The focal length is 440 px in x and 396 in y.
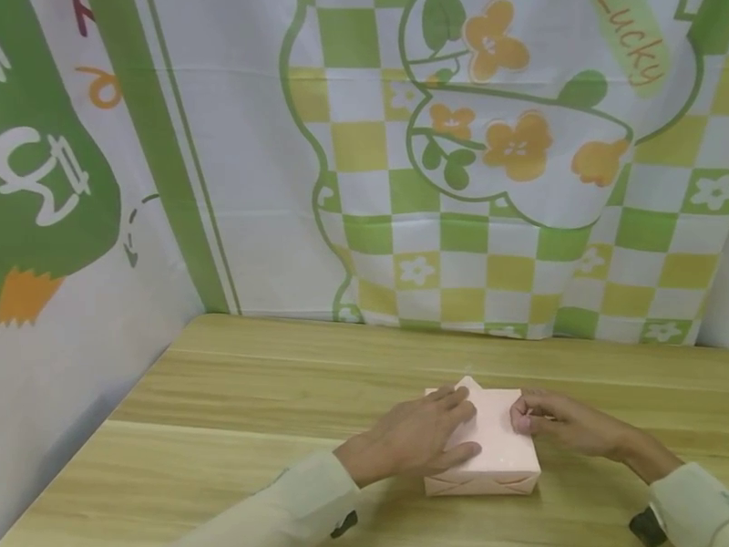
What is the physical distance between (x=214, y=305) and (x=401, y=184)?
1.460ft

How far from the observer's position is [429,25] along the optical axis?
1.641ft

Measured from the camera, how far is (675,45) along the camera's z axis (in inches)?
16.23

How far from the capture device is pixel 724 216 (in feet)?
1.709

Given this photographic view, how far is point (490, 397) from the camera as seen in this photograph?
0.545 meters

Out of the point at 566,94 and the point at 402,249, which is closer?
the point at 566,94

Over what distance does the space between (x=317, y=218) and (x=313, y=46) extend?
25.7 cm

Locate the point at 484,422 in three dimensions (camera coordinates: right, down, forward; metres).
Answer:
(0.144, 0.199, 0.518)

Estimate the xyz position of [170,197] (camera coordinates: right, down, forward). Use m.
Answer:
(-0.291, -0.129, 0.728)

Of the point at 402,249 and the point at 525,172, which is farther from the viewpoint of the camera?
the point at 402,249

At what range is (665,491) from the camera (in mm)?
368

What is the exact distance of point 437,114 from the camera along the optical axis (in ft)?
1.827

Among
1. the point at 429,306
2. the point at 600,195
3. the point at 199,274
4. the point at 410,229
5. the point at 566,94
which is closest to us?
the point at 566,94

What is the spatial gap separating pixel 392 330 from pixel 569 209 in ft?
1.252

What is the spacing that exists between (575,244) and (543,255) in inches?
1.90

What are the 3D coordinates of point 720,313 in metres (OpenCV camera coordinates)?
(0.565, 0.072, 0.622)

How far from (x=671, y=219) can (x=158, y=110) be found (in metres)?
0.720

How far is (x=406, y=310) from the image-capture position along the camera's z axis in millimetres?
737

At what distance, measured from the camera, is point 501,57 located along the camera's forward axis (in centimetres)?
48.2

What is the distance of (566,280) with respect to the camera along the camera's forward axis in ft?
2.236

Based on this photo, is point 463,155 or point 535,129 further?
point 463,155

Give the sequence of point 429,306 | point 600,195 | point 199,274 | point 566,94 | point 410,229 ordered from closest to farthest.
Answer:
point 566,94 < point 600,195 < point 410,229 < point 429,306 < point 199,274

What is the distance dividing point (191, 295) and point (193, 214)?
7.07 inches
